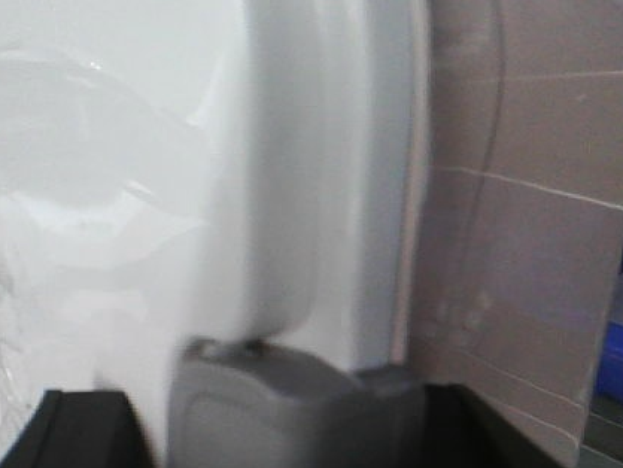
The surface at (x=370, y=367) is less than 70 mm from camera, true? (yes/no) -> No.
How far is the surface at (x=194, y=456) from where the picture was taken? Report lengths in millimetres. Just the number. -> 97
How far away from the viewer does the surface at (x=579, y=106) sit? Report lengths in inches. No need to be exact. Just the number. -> 5
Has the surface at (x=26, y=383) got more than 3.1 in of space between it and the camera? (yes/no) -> Yes.
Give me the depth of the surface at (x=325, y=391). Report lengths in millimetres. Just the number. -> 84
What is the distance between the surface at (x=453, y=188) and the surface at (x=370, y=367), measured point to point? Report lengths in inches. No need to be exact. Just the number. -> 1
